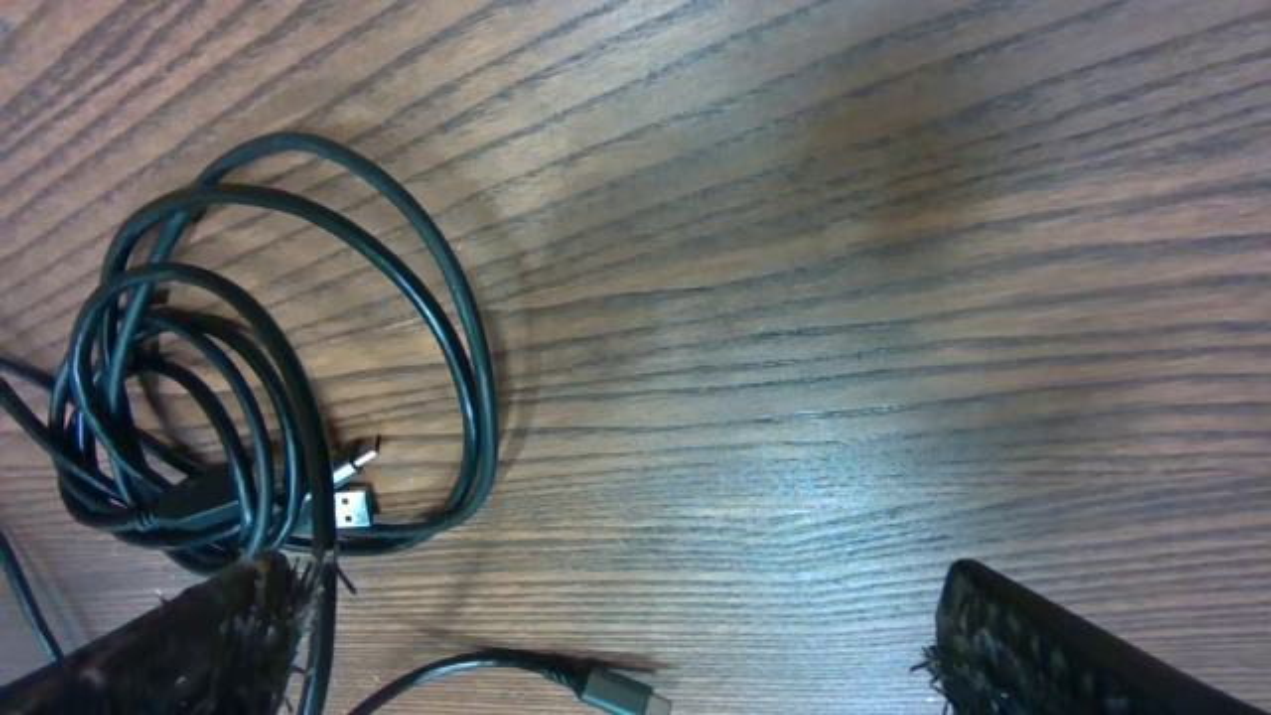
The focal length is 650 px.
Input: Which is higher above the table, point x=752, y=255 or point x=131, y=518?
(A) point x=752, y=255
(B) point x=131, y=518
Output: B
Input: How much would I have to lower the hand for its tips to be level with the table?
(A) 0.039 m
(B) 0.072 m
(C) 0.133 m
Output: B
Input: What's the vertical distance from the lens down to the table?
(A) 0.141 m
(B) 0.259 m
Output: A
